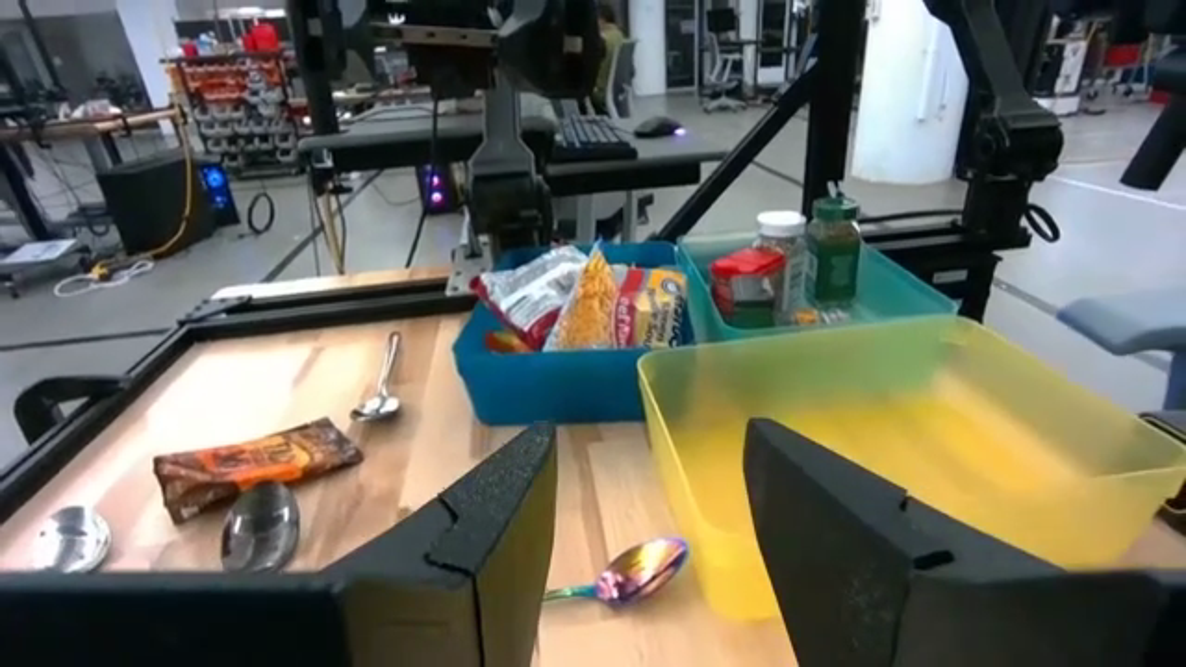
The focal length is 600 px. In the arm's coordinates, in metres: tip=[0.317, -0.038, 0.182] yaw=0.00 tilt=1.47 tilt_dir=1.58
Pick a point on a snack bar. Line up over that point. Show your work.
Snack bar: at (251, 460)
Where the gripper would land: below the picture
Gap right in the picture ≈ -0.273 m
Gap up in the picture ≈ 0.255 m
Picture right, in the arm's axes = (cos(yaw), sin(yaw)) = (cos(0.00), sin(0.00)) = (1.000, 0.000)
Picture up, in the arm's axes = (-sin(yaw), cos(yaw)) = (0.000, 1.000)
Move = gap right · picture right + gap up · picture up = -0.273 · (1.000, 0.000) + 0.255 · (0.000, 1.000) = (-0.273, 0.255) m
Goal = tip + move = (0.317, -0.038) + (-0.273, 0.255) = (0.044, 0.217) m
Length of the move = √((-0.273)² + 0.255²) = 0.374 m
Lined up before moving (within 0.02 m)? 0.374 ≥ 0.02, so no
